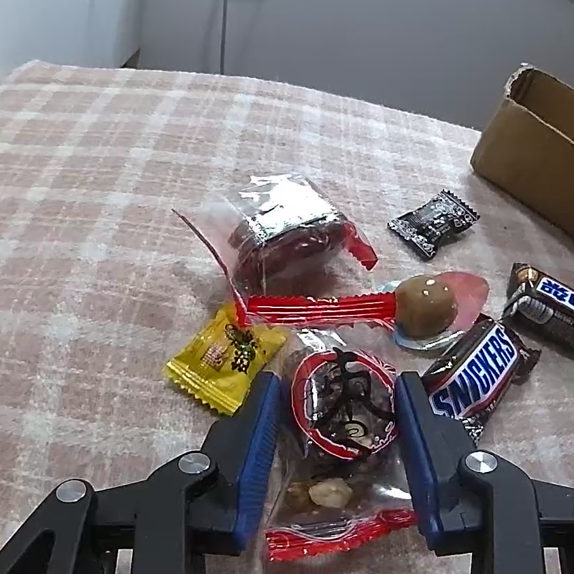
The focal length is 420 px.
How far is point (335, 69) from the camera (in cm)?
65.7
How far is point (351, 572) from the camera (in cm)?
10.5
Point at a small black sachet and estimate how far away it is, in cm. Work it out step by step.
Pixel: (433, 222)
Endpoints: (421, 206), (448, 241)
Apparent span = √((448 - 421)² + (241 - 206)²) = 44 px
Physical span ≈ 2.4 cm
Depth = focal length × physical span / apparent span = 420 × 2.4 / 44 = 22.9 cm
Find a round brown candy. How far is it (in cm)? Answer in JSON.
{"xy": [424, 303], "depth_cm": 16.7}
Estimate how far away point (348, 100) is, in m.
0.306
